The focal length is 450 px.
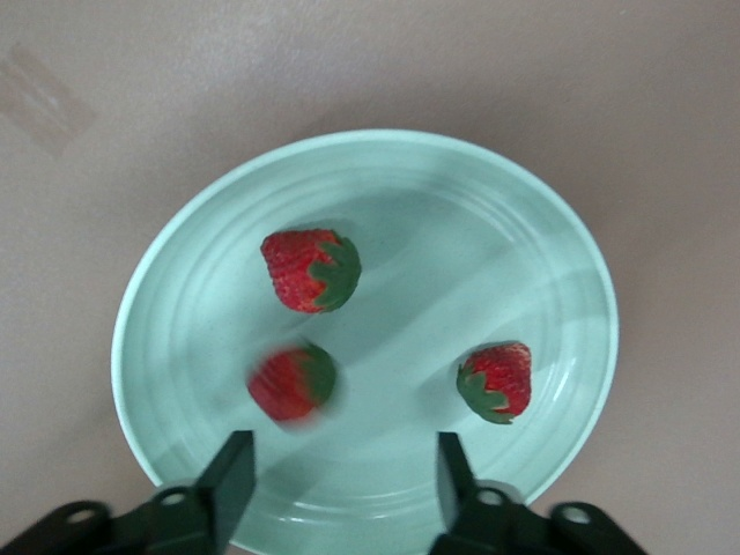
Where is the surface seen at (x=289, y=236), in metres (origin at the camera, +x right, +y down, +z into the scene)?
(-0.031, -0.017, 0.163)

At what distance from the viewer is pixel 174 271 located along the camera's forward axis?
0.517ft

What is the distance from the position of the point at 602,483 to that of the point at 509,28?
235mm

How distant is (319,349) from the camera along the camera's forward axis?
185 millimetres

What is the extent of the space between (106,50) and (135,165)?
37mm

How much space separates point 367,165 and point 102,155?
94 mm

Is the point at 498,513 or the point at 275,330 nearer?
the point at 498,513

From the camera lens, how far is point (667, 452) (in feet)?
0.804

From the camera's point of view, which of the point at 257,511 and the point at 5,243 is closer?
the point at 5,243

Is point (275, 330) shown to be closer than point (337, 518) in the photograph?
Yes

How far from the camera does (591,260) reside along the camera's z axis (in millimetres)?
169

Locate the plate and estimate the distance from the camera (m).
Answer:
(555, 242), 0.170 m

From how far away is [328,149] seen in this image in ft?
0.476

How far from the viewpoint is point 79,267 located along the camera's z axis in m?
0.170

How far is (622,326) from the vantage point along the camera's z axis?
0.212 meters

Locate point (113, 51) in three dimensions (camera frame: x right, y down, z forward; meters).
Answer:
(-0.086, -0.076, 0.147)

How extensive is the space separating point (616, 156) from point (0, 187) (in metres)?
0.233

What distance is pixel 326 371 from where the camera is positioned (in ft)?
0.578
